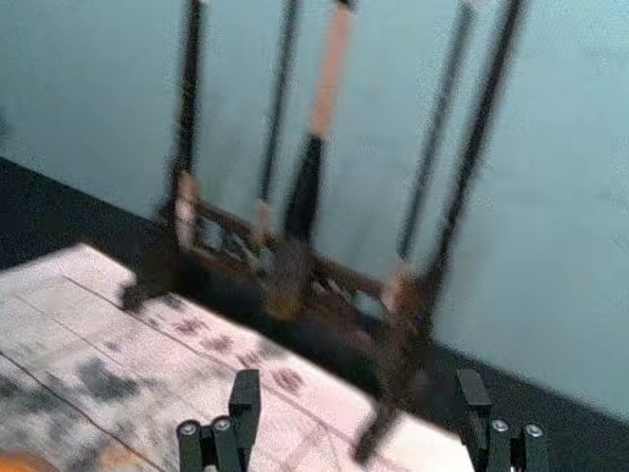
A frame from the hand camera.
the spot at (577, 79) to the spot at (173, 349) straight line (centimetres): 38.8
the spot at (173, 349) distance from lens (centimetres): 40.4
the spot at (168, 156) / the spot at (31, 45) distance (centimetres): 27.6
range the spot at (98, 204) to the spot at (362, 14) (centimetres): 42.7
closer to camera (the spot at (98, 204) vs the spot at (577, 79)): spot at (577, 79)
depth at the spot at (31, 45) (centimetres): 66.7
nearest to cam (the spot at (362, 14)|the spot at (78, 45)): spot at (362, 14)
